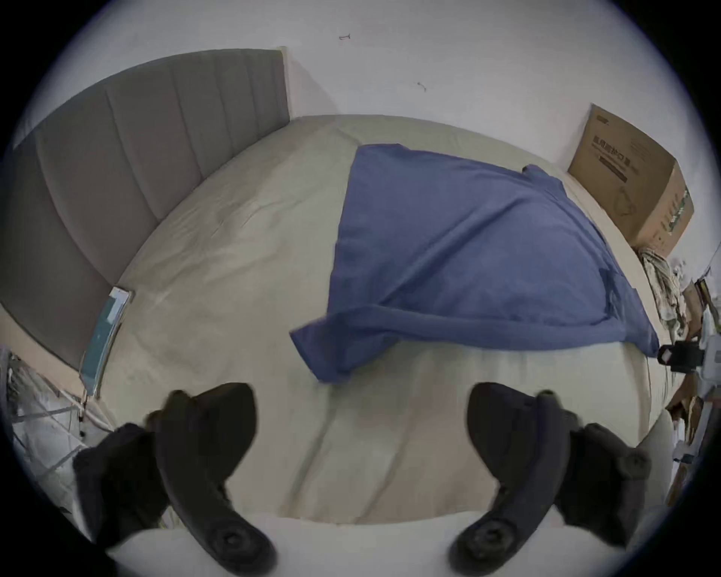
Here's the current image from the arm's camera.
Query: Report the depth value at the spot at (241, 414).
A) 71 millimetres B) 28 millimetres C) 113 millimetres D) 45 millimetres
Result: A)
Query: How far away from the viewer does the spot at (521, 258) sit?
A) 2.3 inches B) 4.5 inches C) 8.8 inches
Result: C)
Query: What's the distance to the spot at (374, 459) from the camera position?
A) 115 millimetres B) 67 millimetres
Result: A)
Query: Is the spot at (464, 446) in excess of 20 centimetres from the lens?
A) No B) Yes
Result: A)
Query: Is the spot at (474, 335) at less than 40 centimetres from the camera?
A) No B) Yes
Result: B)
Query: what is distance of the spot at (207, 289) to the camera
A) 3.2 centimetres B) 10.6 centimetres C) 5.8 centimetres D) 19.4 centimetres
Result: D)
